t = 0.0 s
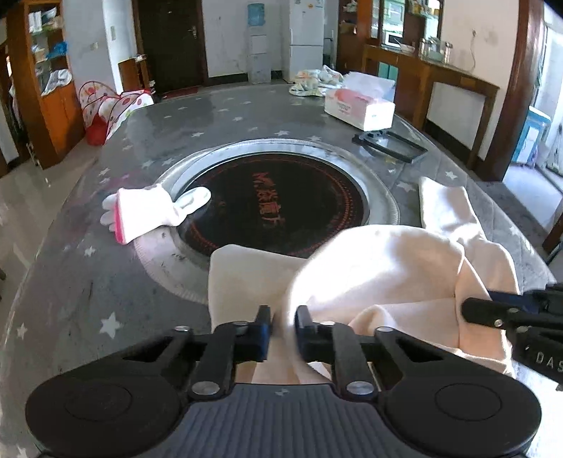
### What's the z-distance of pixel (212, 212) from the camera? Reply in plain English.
Its depth is about 29.3 cm.

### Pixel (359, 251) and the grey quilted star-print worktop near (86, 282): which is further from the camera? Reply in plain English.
The grey quilted star-print worktop near (86, 282) is the more distant one.

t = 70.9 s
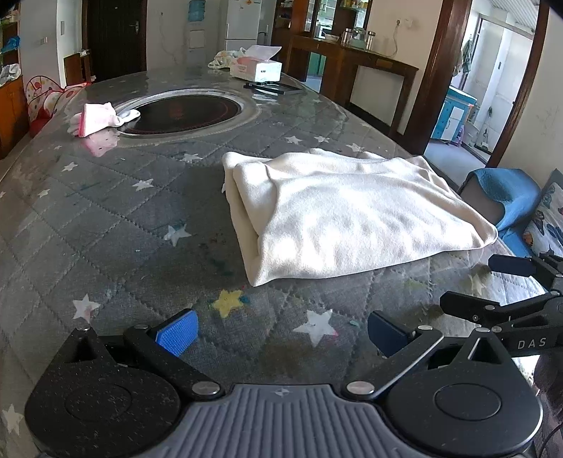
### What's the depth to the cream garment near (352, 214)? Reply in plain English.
Estimated at 19.7 cm.

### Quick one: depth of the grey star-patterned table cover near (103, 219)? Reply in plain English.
The camera is 20.3 cm from the grey star-patterned table cover near (103, 219).

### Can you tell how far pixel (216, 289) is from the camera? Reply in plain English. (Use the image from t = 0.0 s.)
Close to 19.3 cm.

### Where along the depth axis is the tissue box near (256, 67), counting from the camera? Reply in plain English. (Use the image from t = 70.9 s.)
The depth is 56.1 cm.

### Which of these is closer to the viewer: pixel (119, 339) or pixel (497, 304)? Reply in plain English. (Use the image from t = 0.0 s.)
Pixel (497, 304).

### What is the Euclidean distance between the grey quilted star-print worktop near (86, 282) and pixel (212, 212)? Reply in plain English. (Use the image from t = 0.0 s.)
Estimated: 16.4 cm.

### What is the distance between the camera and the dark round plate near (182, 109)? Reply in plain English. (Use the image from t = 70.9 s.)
42.9 cm or so.

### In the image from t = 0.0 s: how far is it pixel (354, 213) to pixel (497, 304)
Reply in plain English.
Best guess: 18.5 cm.

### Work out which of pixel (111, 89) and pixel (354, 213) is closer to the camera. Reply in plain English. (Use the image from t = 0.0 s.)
Pixel (354, 213) is closer.

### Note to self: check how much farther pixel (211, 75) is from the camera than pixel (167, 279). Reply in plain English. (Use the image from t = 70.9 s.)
That's about 48.5 cm.

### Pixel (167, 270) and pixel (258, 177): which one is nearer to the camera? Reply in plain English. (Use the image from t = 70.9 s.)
Pixel (167, 270).

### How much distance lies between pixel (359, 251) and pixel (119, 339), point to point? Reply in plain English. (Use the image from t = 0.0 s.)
Roughly 20.2 cm in a straight line.

